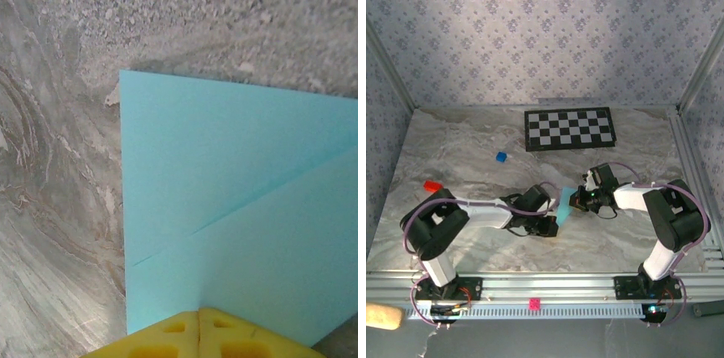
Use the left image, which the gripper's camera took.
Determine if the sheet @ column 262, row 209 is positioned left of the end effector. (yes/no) no
